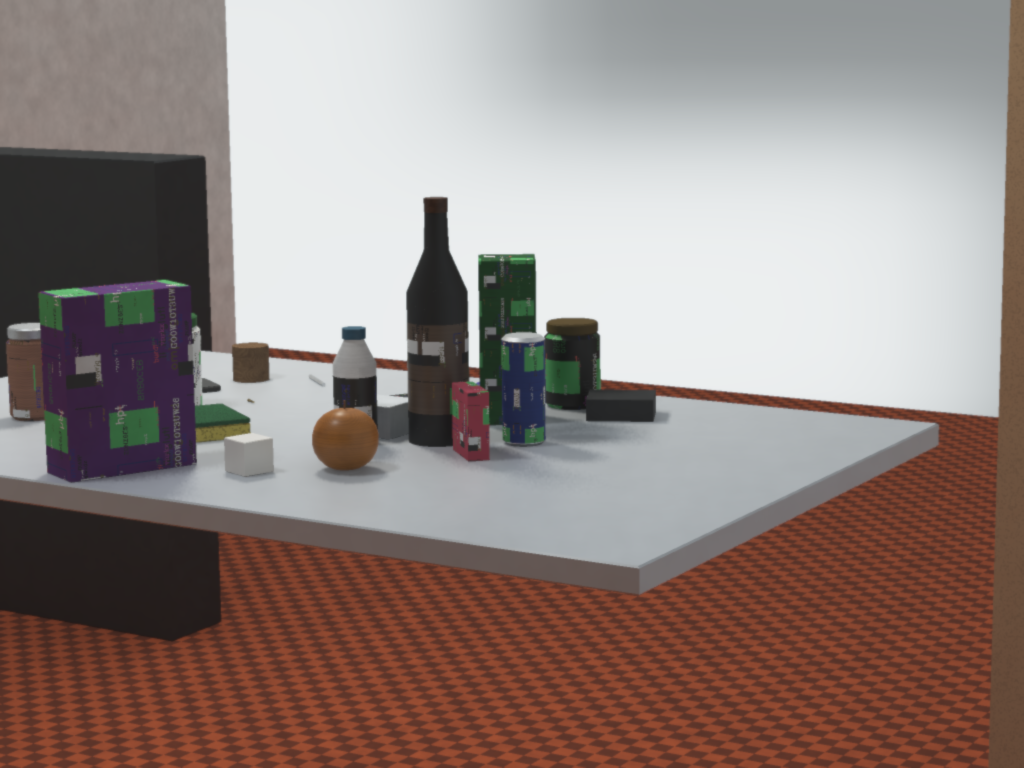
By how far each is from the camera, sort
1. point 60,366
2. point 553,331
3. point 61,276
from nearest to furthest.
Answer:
point 60,366, point 553,331, point 61,276

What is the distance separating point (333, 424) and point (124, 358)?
25.2 cm

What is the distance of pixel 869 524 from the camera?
5.879 meters

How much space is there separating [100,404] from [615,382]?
211.67 inches

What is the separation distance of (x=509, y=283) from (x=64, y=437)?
60.6 centimetres

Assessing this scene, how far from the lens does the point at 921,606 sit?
5124 mm

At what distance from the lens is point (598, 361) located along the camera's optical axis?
3.009 metres

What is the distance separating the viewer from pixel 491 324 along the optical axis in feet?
9.468

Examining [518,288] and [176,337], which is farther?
[518,288]

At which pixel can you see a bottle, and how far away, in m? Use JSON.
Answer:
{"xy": [435, 332], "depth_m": 2.756}

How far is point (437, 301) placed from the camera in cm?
274.9

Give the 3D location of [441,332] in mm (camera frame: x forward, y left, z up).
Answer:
(2756, 85, 62)

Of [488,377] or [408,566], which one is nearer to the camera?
[488,377]

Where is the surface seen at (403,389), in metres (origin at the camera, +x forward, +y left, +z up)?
(3.164, 0.151, -0.008)

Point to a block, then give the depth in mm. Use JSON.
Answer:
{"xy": [249, 454], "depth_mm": 2626}

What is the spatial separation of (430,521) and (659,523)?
0.241 m

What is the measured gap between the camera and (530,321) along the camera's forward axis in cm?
288.6

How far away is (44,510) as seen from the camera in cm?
504.5

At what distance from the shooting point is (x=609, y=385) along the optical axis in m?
7.869
